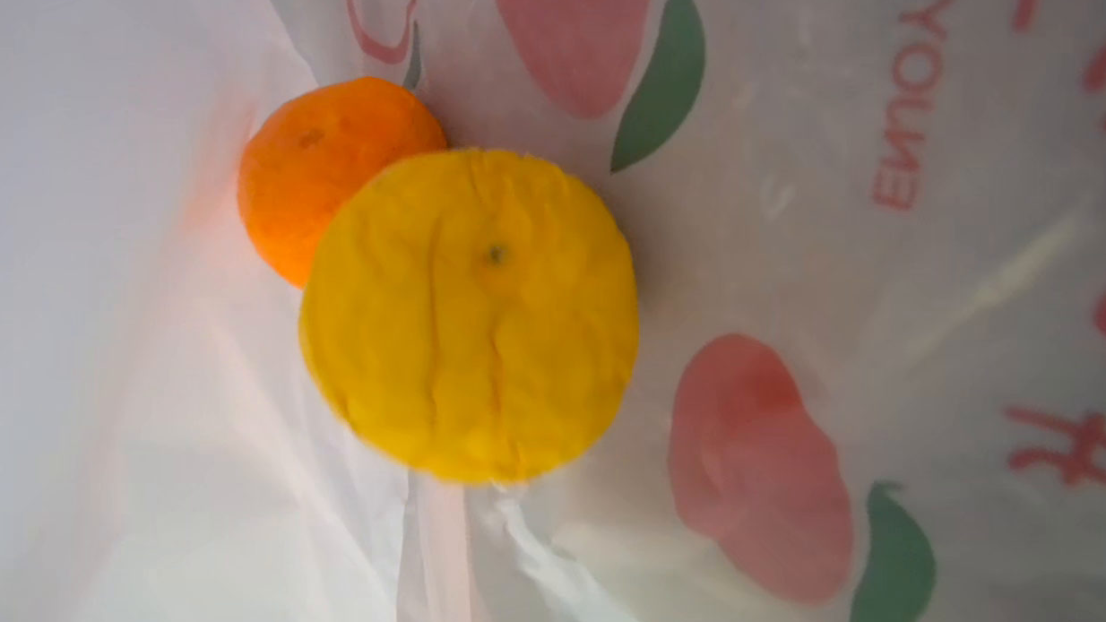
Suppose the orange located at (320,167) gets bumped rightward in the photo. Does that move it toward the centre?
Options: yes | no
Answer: yes
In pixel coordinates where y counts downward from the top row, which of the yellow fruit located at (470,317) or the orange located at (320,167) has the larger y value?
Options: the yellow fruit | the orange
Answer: the yellow fruit
